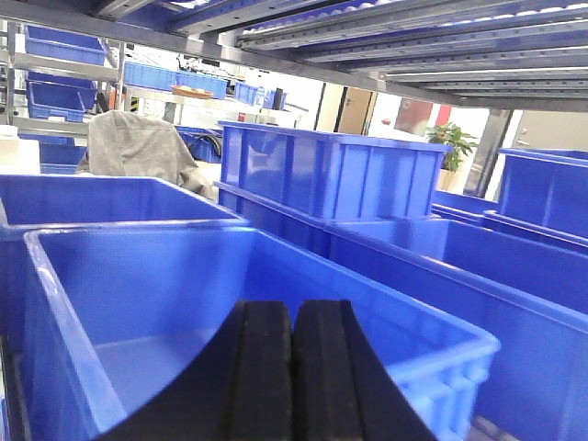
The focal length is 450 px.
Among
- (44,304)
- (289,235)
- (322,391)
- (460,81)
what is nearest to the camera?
(322,391)

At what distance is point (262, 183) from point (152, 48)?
0.362 m

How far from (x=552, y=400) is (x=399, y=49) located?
682 mm

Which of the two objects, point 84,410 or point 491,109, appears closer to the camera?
point 84,410

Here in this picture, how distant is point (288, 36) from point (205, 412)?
938mm

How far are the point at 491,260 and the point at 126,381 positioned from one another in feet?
2.339

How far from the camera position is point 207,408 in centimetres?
7.8

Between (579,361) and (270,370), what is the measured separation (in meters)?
0.516

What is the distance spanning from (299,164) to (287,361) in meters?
0.802

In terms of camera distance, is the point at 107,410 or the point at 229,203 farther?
the point at 229,203

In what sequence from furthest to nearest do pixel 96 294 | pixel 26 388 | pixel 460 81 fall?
pixel 460 81 > pixel 96 294 > pixel 26 388

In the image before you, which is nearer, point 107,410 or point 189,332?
point 107,410

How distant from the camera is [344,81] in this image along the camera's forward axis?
1.282m

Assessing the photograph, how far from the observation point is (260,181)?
3.305 ft

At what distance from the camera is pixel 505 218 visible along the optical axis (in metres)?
1.046

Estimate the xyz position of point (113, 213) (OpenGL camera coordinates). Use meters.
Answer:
(-0.373, -0.029, -1.002)

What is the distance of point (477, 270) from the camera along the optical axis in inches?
36.83

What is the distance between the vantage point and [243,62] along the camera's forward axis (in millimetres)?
1089

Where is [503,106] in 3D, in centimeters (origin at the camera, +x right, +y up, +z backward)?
(71.1, 30.4, -147.7)

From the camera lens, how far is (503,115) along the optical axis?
1464 mm

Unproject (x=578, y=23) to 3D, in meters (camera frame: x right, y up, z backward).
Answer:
(0.436, 0.262, -0.675)

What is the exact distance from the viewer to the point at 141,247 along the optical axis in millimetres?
629

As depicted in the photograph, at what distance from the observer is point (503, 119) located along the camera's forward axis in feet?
4.834
